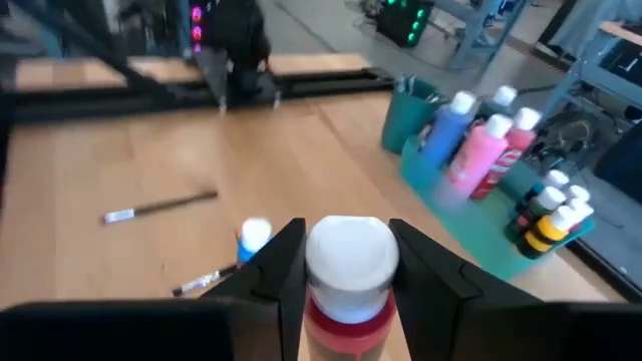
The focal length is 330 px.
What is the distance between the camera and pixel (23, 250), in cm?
34.2 cm.
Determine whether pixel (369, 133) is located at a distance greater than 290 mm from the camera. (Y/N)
Y.
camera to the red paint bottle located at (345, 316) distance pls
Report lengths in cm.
9.3 cm.
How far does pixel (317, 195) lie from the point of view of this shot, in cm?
49.2 cm.
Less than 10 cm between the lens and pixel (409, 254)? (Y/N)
Y.
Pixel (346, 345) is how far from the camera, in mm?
98 mm.
